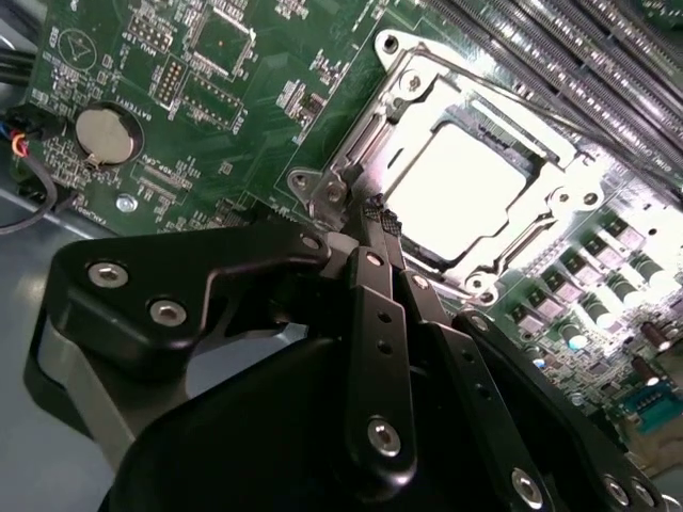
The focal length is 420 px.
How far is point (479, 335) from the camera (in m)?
0.111
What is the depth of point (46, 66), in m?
0.141
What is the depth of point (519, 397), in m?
0.098
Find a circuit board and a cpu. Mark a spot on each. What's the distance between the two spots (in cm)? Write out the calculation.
Circuit board: at (215, 96), depth: about 14.4 cm
Cpu: at (459, 187), depth: about 15.0 cm
Difference in the image plane: about 9.0 cm
Depth difference = 15.0 - 14.4 = 0.6 cm
Distance = sqrt(difference in the image plane^2 + depth difference^2) = sqrt(9.0^2 + 0.6^2) = 9.0 cm
